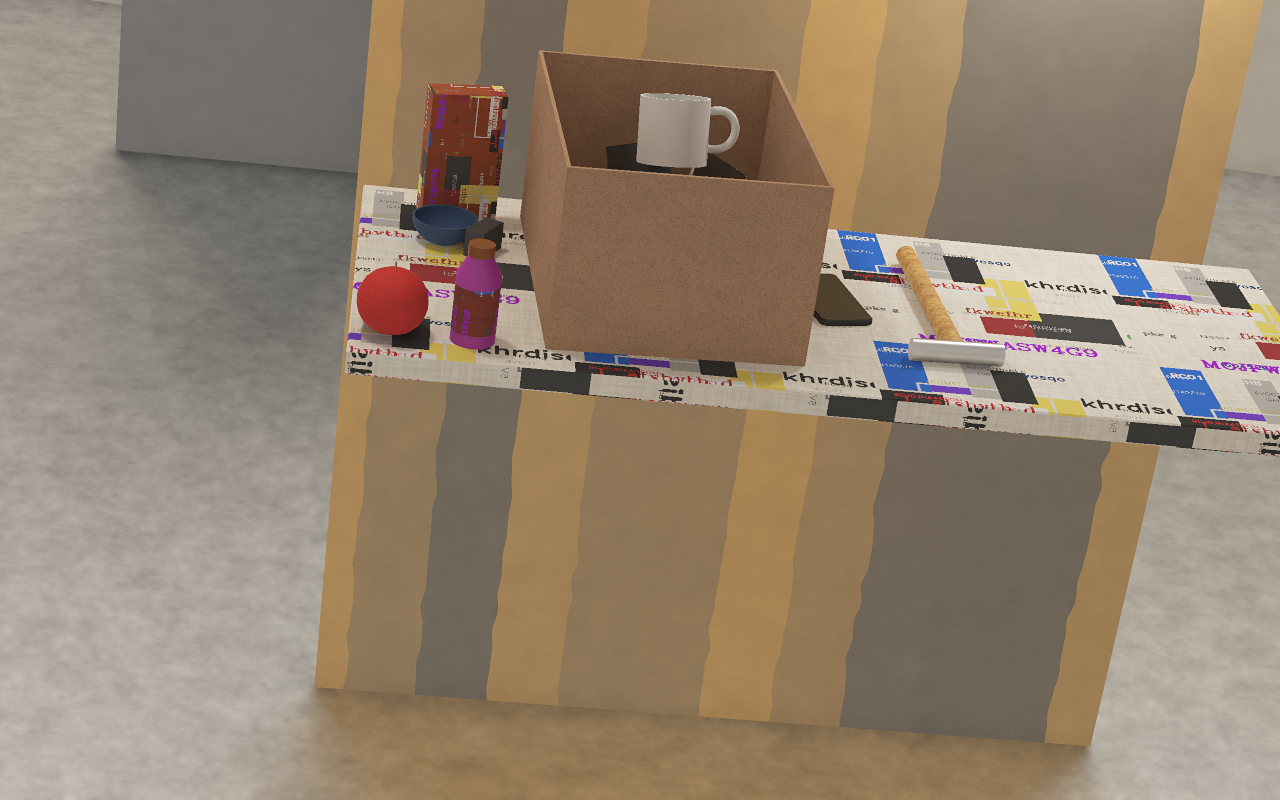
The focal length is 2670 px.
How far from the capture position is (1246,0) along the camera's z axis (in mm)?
3593

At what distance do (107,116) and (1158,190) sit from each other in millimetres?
3036

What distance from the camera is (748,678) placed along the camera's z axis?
13.163 feet

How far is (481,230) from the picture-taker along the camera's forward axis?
3.214 meters

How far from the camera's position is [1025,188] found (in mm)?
3693

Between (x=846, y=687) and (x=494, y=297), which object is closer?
(x=494, y=297)

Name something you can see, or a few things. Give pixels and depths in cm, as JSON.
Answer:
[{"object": "bottle", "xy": [476, 297], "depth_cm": 296.0}, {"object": "hammer", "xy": [942, 324], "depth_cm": 316.1}]

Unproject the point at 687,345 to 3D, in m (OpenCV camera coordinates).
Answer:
(0.054, -0.062, 3.030)

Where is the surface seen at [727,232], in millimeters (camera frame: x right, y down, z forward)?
(98, -187, 2974)

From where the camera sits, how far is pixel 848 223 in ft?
12.142

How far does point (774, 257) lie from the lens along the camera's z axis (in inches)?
117.86

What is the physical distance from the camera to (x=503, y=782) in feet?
12.500

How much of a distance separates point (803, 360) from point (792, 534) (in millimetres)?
889

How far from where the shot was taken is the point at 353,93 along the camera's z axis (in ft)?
19.074

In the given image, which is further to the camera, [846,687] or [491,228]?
[846,687]

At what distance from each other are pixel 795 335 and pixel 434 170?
1.732ft

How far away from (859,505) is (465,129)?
96.5 cm

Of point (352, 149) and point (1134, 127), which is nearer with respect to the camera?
point (1134, 127)
